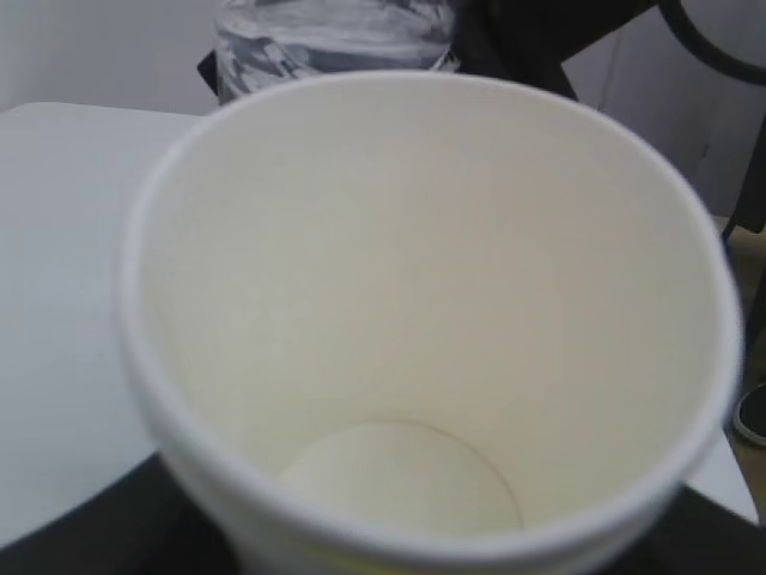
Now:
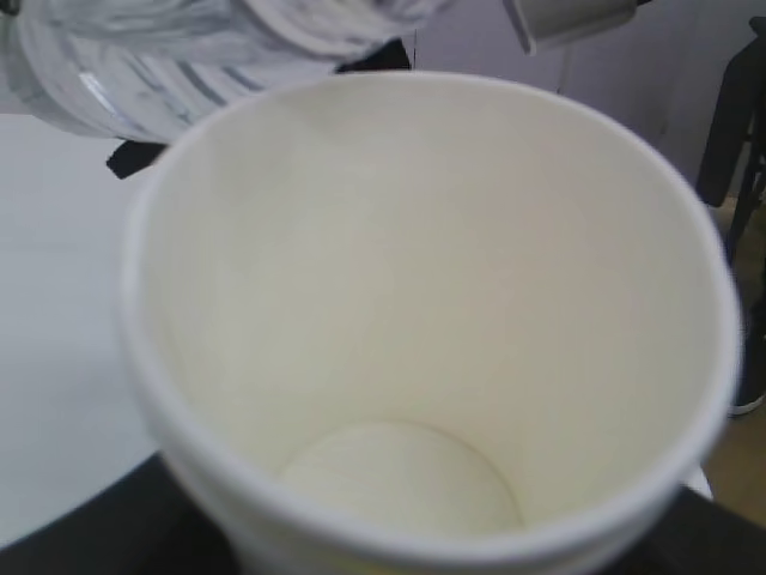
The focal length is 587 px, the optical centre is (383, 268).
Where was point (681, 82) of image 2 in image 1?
[724, 106]
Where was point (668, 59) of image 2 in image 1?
[712, 82]
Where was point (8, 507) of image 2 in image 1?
[71, 474]
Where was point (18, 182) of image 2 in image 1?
[79, 169]
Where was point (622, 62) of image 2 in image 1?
[665, 83]
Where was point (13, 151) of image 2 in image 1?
[75, 139]
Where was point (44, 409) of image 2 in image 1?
[105, 384]
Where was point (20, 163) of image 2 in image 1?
[81, 150]
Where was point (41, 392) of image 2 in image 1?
[102, 368]
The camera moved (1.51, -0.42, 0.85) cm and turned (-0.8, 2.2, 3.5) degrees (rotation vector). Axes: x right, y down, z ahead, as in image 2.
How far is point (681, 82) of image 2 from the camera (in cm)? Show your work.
Same point in image 1: (724, 106)
Lens distortion: small
With the camera's turn undone = (724, 106) rotated by (0.8, -2.2, -3.5) degrees = (685, 81)
Disparity in x = 685 − 681 = 4 px, too small to triangulate
Estimated depth ≈ 145.8 cm
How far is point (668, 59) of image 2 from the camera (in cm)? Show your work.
Same point in image 1: (712, 82)
Lens distortion: small
With the camera's turn undone = (712, 82) rotated by (0.8, -2.2, -3.5) degrees = (673, 58)
Disparity in x = 673 − 668 = 5 px, too small to triangulate
Estimated depth ≈ 141.6 cm
